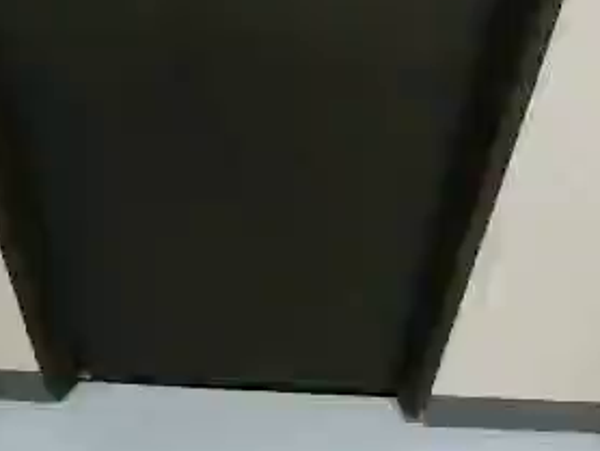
The spot at pixel [158, 190] lies at roughly 112.3 cm from the camera.
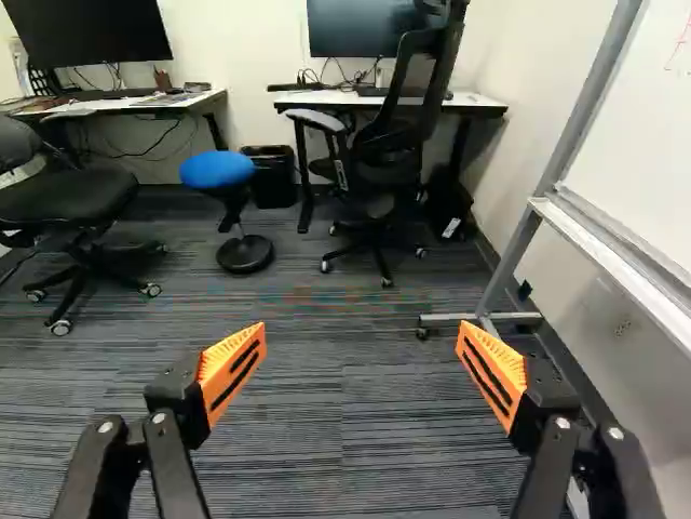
The spot at pixel [597, 338] lies at roughly 90.0 cm from the camera.
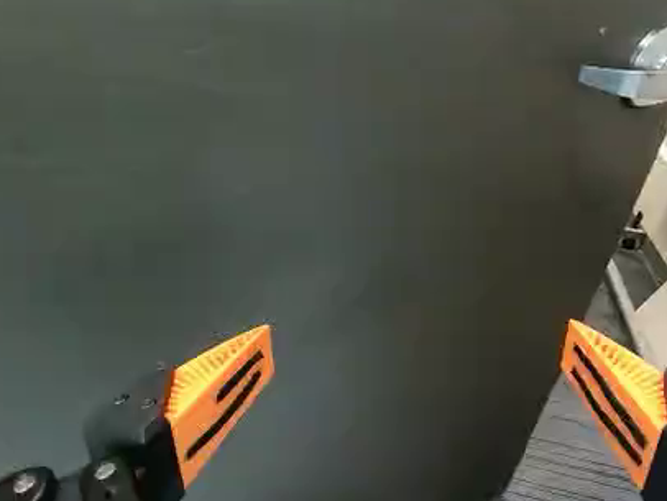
The spot at pixel [529, 307] lies at roughly 52.3 cm from the camera.
